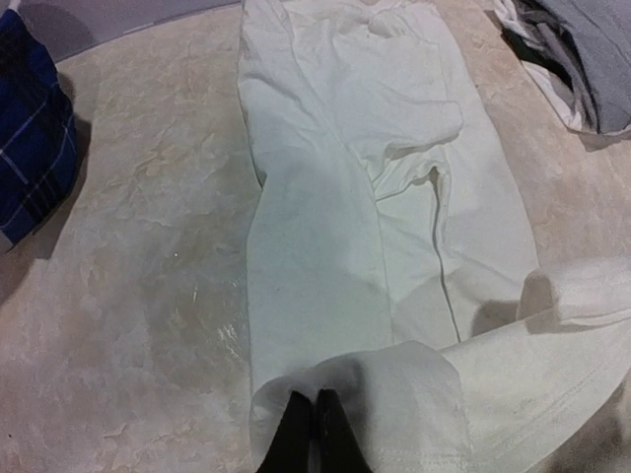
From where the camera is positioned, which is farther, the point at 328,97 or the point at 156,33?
the point at 156,33

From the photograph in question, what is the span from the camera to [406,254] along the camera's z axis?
0.25 meters

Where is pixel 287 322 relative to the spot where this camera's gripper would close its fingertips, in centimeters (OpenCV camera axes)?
(-1.7, 0.7, 12.2)

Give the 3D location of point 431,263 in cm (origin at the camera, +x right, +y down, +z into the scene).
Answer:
(9.1, 2.4, 24.7)

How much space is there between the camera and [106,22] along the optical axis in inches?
12.87

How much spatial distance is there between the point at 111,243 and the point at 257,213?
13.2cm

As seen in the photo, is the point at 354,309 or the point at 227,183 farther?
the point at 227,183

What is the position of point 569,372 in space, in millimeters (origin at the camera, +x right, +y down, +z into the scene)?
(156, 86, 151)

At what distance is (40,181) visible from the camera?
20.6 cm

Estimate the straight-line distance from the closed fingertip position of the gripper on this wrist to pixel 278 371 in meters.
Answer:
0.13

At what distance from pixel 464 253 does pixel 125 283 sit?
0.893 ft

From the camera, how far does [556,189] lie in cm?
28.6

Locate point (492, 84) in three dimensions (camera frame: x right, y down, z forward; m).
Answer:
(0.209, -0.172, 0.327)

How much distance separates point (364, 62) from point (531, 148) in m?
0.20

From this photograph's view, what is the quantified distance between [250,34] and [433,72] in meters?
0.19

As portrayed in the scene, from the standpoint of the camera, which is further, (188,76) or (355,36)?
(355,36)

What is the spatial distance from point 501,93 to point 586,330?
0.928ft

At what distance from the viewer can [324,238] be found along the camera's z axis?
235 mm

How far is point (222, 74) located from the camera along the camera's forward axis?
310 millimetres

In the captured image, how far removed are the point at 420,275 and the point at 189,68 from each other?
0.30 metres

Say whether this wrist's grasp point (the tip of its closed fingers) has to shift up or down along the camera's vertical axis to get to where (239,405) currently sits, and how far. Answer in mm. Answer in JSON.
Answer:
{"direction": "down", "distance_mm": 71}

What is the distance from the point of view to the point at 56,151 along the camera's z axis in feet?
0.70

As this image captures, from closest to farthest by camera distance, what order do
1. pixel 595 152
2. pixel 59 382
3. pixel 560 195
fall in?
pixel 59 382, pixel 560 195, pixel 595 152

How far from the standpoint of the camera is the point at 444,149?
0.28 m

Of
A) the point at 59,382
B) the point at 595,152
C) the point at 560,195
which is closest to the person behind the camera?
the point at 59,382

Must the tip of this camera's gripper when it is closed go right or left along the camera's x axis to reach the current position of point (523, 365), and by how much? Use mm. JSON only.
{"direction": "right", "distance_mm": 115}

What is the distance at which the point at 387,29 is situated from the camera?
0.32 m
